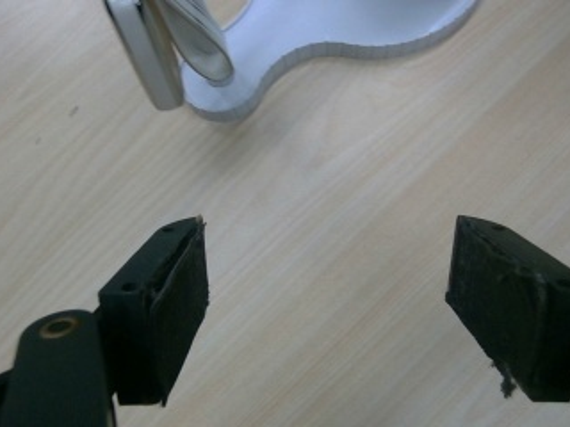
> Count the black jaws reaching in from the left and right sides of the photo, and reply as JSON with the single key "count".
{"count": 2}
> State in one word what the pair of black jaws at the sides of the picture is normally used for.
Gripping
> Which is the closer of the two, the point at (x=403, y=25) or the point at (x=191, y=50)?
the point at (x=191, y=50)
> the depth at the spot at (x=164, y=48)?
16.2 centimetres
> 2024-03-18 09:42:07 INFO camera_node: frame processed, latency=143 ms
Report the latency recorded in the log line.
143 ms
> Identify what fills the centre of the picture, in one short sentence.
It is a light-coloured surface with a wood grain.
